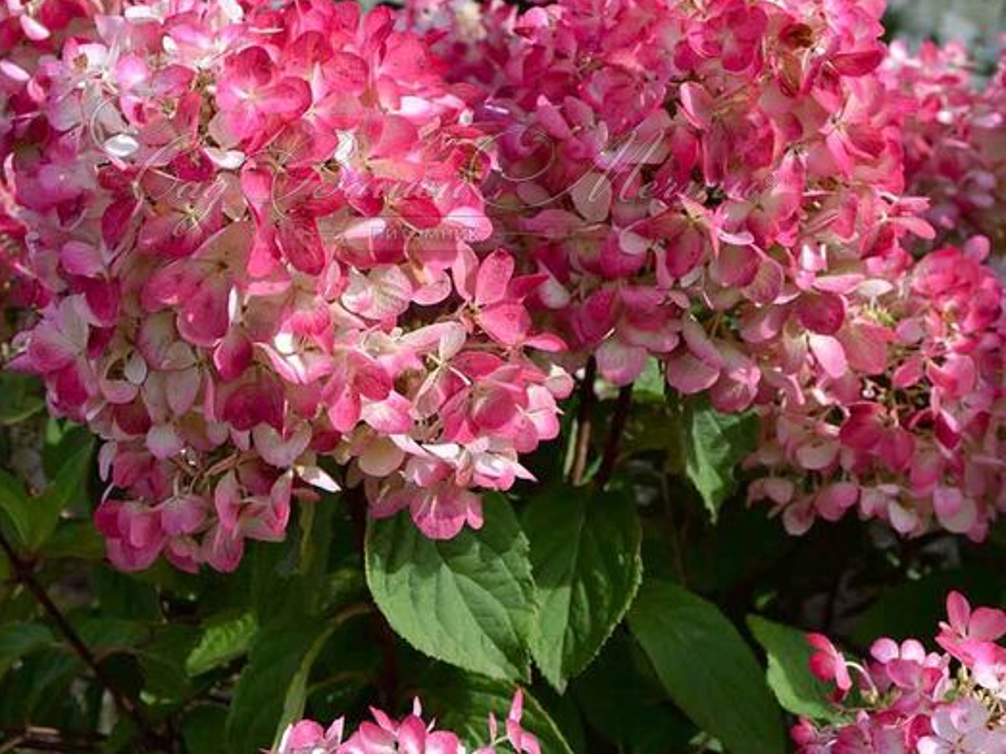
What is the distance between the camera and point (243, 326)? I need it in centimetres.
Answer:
approx. 73.4 centimetres
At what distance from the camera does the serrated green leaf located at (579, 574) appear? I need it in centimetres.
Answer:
approx. 85.7 centimetres
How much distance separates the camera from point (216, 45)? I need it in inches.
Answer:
approx. 29.8 inches
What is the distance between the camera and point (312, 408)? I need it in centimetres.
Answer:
approx. 73.9 centimetres
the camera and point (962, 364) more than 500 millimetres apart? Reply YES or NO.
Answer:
YES
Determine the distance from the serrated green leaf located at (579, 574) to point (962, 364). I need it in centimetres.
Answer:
approx. 16.2 centimetres
